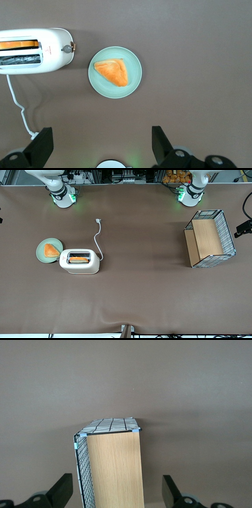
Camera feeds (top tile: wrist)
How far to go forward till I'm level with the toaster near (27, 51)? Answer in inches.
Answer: Approx. 13.0 in
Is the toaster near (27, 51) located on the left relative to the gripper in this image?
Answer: Yes
